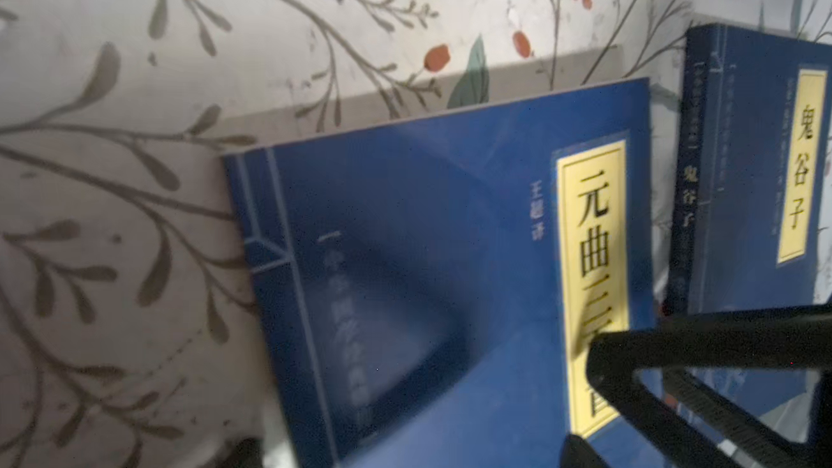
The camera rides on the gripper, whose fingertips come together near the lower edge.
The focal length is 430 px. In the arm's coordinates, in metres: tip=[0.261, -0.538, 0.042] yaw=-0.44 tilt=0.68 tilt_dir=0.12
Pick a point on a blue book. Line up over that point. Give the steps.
Blue book: pixel (448, 242)
Going straight down, the gripper lands at: (373, 422)
Offset right in the picture ≈ 0.022 m
Offset up in the picture ≈ 0.041 m
Picture right, in the arm's axes = (cos(yaw), sin(yaw)) = (cos(-0.44), sin(-0.44)) = (0.905, -0.426)
Picture up, in the arm's axes = (-sin(yaw), cos(yaw)) = (0.426, 0.905)
Move = offset right × picture right + offset up × picture up = 0.022 × (0.905, -0.426) + 0.041 × (0.426, 0.905) = (0.037, 0.028) m
Target = tip + move = (0.261, -0.538) + (0.037, 0.028) = (0.298, -0.510) m
Distance to move = √(0.037² + 0.028²) = 0.046 m
Lined up to begin with (within 0.02 m)? 0.046 ≥ 0.02, so no
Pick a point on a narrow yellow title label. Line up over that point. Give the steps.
Narrow yellow title label: pixel (809, 93)
Going straight down, the gripper lands at: (373, 422)
Offset right in the picture ≈ 0.244 m
Offset up in the picture ≈ 0.090 m
Picture right, in the arm's axes = (cos(yaw), sin(yaw)) = (cos(-0.44), sin(-0.44)) = (0.905, -0.426)
Picture up, in the arm's axes = (-sin(yaw), cos(yaw)) = (0.426, 0.905)
Move = offset right × picture right + offset up × picture up = 0.244 × (0.905, -0.426) + 0.090 × (0.426, 0.905) = (0.259, -0.022) m
Target = tip + move = (0.261, -0.538) + (0.259, -0.022) = (0.520, -0.560) m
Distance to move = √(0.259² + (-0.022)²) = 0.260 m
Lined up to begin with (within 0.02 m)? 0.260 ≥ 0.02, so no
